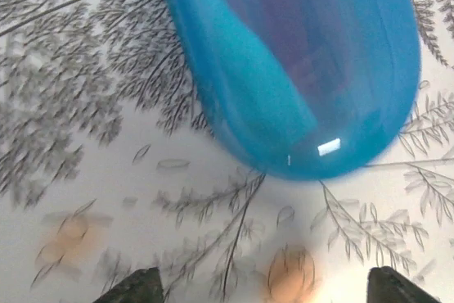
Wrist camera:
> Say how far the tool tip is from the blue case @ (298, 30).
0.065 m.
> Which way should I jog the tool to line it up with the floral table cover @ (78, 186), left or right?
Left.
> Along the approach direction, how far must the gripper still advance to reach the floral table cover @ (78, 186)?
0.015 m.
> What's the end-effector-frame vertical offset between the gripper's line and the floral table cover @ (78, 186)?
0.022 m up.
